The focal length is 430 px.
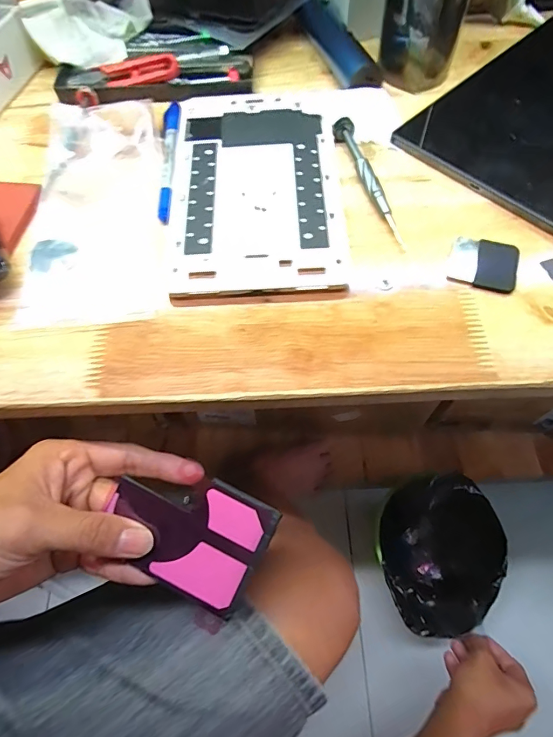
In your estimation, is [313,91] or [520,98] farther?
[313,91]

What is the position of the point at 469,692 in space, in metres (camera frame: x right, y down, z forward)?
(0.188, 0.315, 0.420)

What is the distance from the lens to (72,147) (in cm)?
34.3

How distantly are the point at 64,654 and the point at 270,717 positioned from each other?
0.17 meters

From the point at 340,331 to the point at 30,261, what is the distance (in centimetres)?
21.9

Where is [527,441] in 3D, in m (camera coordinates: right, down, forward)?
(0.455, 0.132, 0.783)

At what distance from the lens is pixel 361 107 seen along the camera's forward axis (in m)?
0.34

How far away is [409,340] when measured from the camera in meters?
0.26

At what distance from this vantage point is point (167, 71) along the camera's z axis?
1.175 feet

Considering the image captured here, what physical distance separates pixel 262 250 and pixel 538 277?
179mm

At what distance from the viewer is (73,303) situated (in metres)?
0.28

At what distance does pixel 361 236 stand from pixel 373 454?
23.14 inches

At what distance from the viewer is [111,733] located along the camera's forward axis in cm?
28.1

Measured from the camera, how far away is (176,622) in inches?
12.27

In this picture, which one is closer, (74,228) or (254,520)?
(254,520)

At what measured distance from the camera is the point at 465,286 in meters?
0.28

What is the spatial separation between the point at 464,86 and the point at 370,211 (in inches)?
6.05

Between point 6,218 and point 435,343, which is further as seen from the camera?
point 6,218

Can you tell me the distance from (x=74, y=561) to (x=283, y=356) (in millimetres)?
174

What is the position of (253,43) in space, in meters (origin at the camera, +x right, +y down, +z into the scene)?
(-0.020, -0.284, 0.378)

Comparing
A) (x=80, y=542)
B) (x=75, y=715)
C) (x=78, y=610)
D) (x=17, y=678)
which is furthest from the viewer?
(x=78, y=610)

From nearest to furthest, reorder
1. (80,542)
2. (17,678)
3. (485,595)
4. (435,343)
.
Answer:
(80,542), (435,343), (17,678), (485,595)

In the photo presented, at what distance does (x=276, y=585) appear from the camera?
316mm
